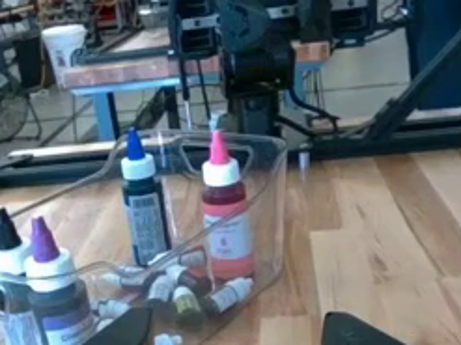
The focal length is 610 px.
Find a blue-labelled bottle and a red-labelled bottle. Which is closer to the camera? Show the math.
Blue-labelled bottle: pixel (142, 187), depth ≈ 50.8 cm
Red-labelled bottle: pixel (224, 200), depth ≈ 46.1 cm
Comparison: 46.1 < 50.8
Answer: red-labelled bottle
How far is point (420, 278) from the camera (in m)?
0.46
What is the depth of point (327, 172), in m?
0.70
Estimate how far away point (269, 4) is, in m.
0.56
